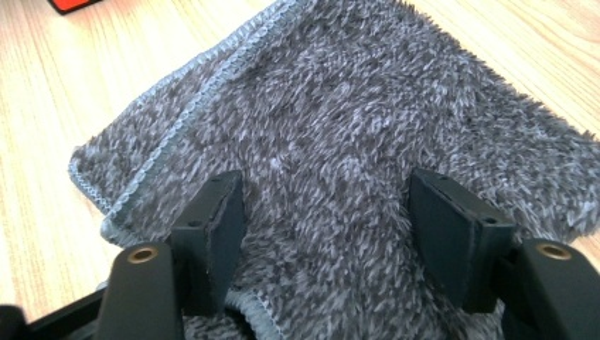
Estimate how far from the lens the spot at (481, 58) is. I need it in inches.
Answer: 6.0 inches.
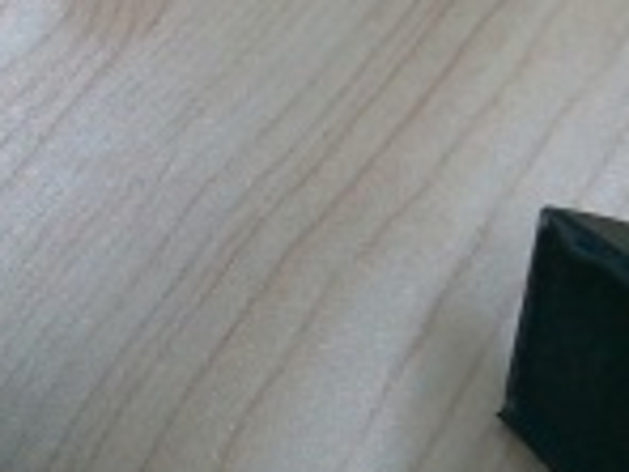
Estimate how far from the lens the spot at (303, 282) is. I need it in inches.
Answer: 4.4 inches.
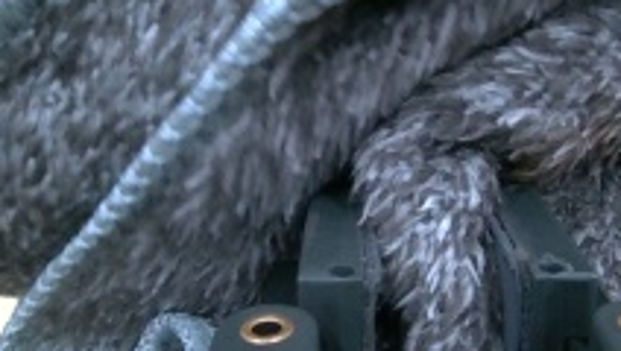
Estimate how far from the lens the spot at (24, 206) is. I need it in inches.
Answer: 3.5 inches.
